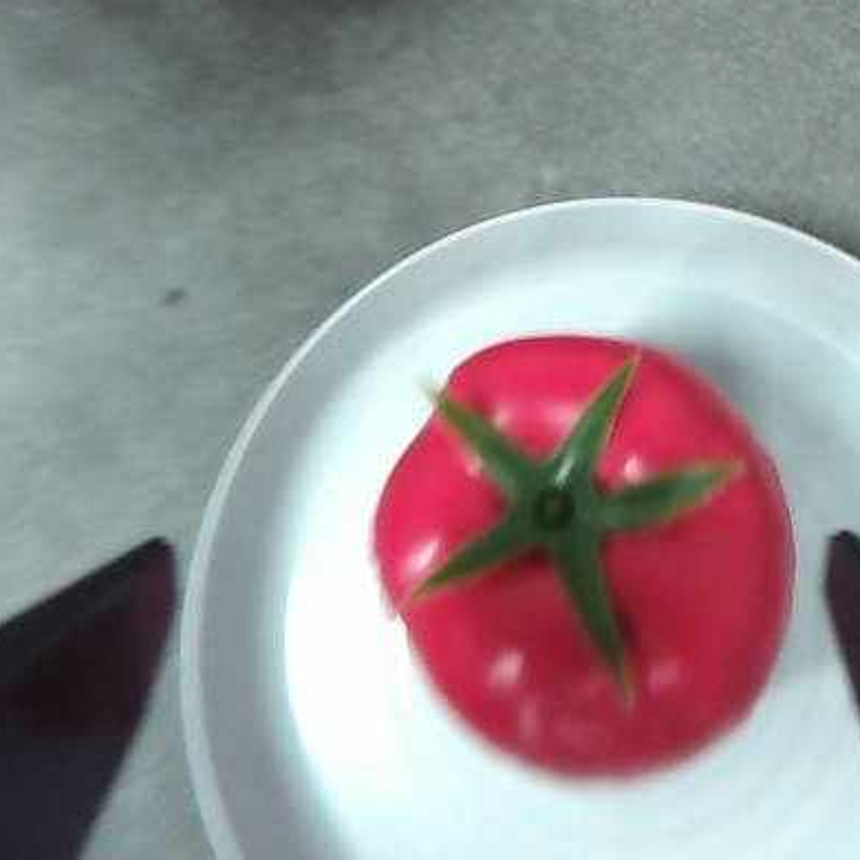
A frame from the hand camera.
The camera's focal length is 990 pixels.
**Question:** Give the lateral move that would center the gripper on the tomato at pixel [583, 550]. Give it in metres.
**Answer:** 0.012 right

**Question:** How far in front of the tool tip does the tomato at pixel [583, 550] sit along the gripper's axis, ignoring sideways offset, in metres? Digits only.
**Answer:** 0.030

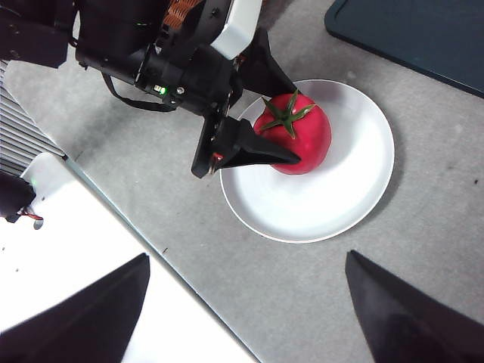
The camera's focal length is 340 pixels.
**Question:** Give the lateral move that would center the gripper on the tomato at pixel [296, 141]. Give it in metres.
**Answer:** 0.044 right

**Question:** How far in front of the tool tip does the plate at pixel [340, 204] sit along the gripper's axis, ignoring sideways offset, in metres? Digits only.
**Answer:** 0.208

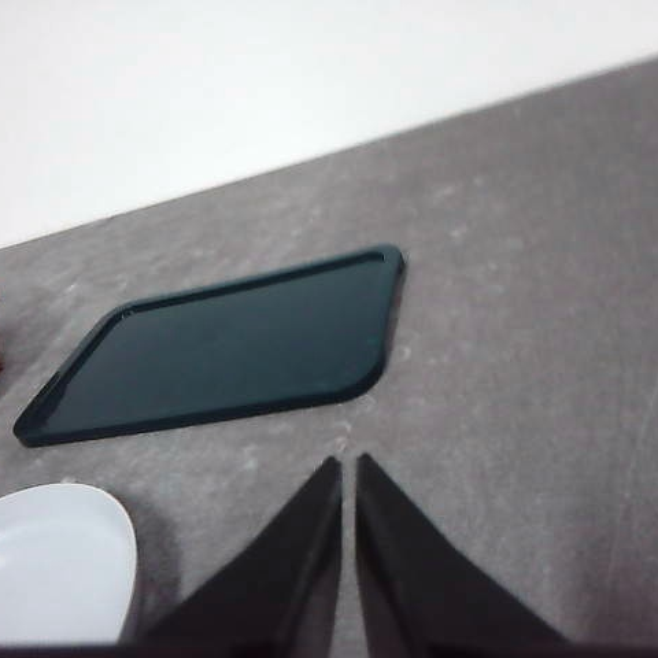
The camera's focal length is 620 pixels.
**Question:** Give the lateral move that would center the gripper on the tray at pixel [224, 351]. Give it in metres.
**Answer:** 0.083 left

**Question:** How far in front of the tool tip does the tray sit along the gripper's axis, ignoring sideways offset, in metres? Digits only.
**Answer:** 0.283

